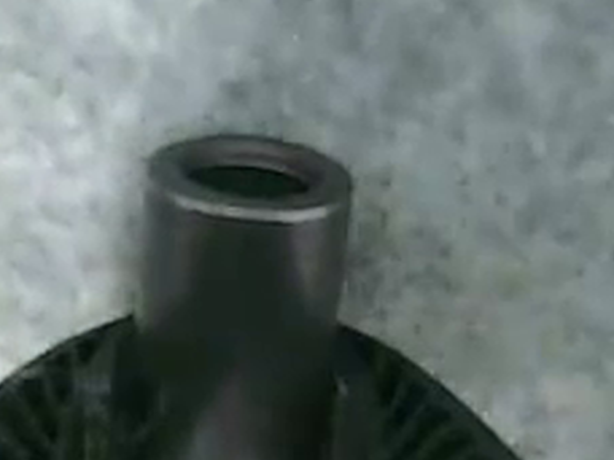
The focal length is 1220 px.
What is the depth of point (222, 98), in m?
0.114
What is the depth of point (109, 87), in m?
0.113
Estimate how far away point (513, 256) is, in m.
0.119
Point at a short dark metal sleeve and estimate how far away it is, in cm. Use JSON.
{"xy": [238, 283], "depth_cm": 10.1}
